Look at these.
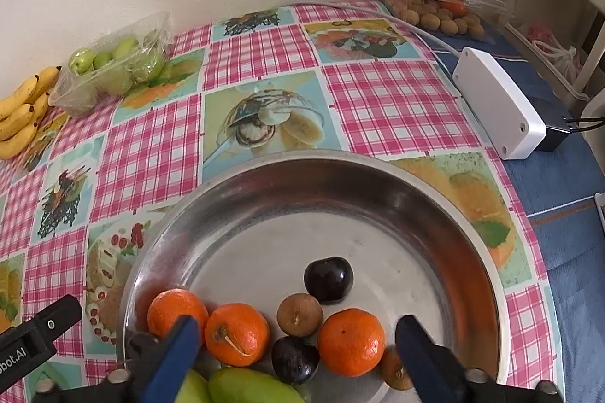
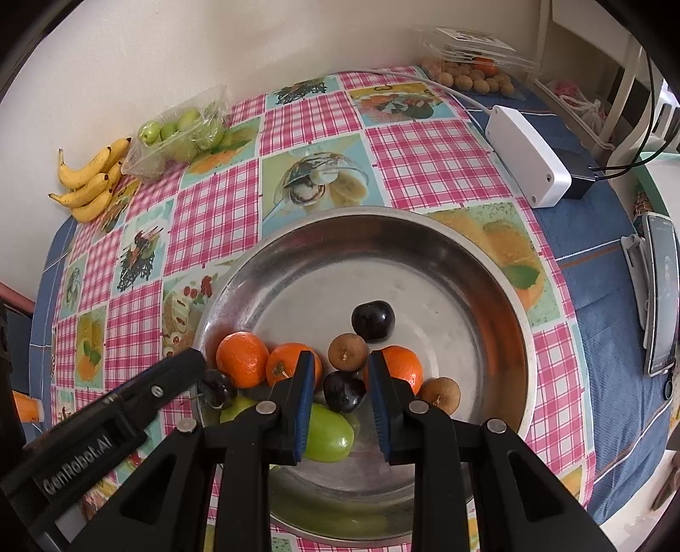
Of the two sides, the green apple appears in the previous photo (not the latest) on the left.
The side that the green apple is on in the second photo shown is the left.
